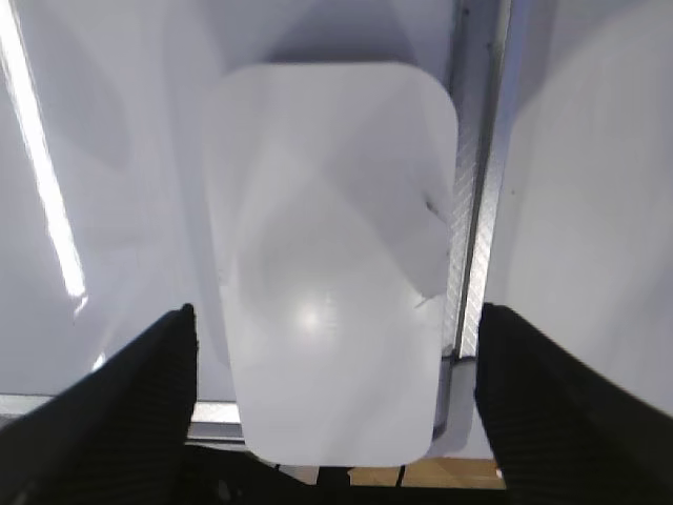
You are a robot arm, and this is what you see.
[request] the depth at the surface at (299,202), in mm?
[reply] 128 millimeters
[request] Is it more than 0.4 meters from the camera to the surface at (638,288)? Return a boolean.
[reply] False
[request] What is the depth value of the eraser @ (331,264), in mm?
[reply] 134 millimeters
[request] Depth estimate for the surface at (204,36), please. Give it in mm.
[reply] 138 millimeters
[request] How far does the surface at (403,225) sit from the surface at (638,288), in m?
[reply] 0.106 meters
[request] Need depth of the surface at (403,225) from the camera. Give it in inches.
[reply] 5.1 inches
